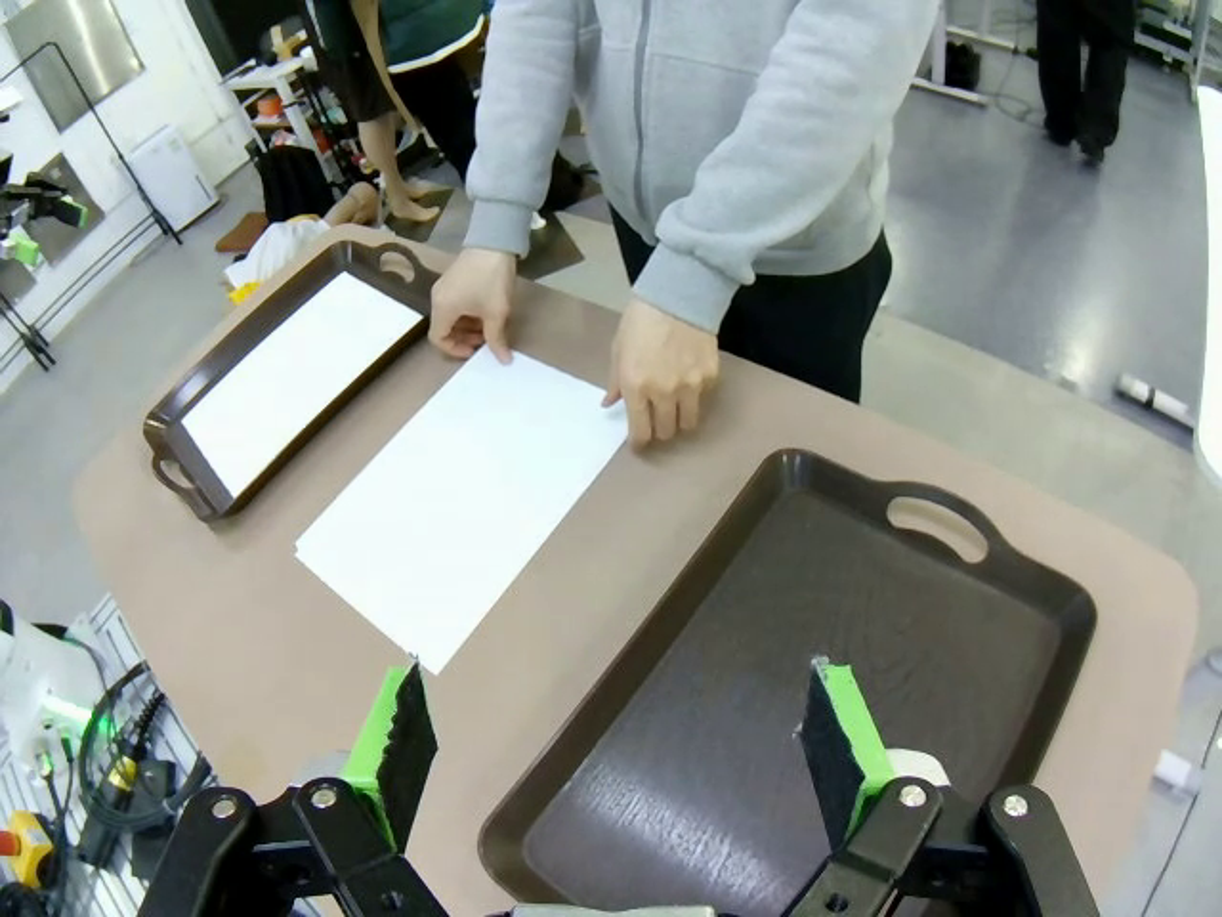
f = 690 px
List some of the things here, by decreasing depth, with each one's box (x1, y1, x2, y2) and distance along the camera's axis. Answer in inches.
1. black backpack: [256, 145, 336, 222], 98.7 in
2. black backpack: [542, 153, 584, 212], 97.2 in
3. brown serving tray: [143, 241, 437, 522], 28.3 in
4. brown serving tray: [481, 451, 1096, 917], 16.9 in

